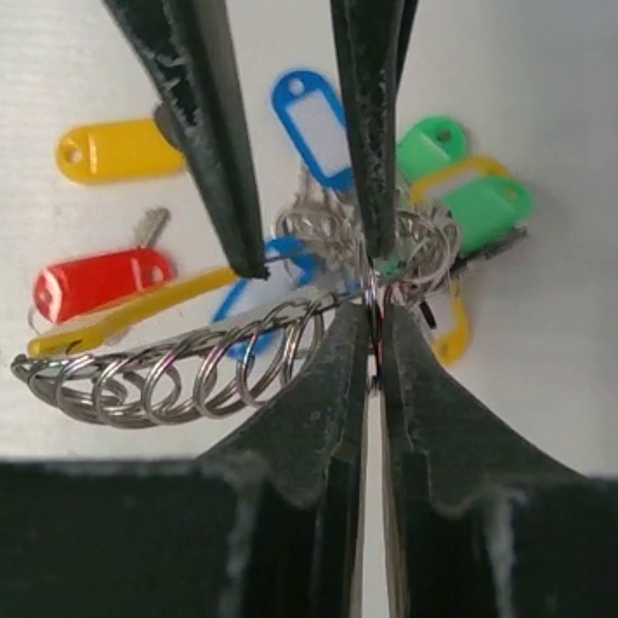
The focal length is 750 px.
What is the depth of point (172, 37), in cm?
10.9
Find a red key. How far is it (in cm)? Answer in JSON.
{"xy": [82, 283], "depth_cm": 26.5}
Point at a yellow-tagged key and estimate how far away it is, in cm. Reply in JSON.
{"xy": [108, 153], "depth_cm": 27.0}
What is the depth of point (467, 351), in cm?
27.3
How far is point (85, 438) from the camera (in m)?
0.27
